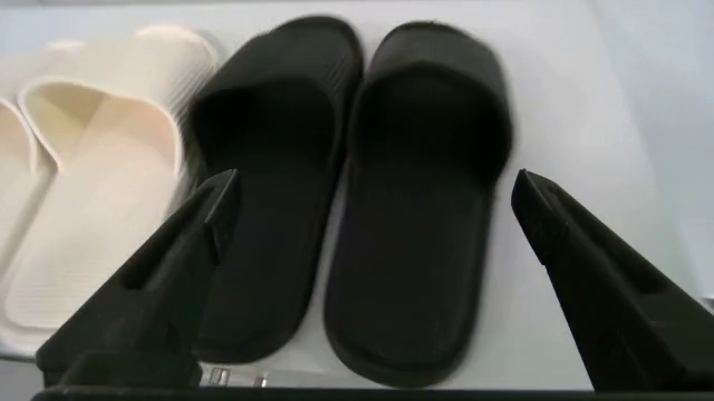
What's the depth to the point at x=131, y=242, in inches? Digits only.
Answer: 10.4
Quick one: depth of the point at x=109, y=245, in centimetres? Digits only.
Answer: 26.0
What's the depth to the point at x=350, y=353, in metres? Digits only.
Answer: 0.214
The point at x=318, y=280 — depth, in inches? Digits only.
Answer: 9.5
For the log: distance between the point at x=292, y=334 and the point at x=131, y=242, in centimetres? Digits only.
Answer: 14.1
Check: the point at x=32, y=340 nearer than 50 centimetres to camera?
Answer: yes
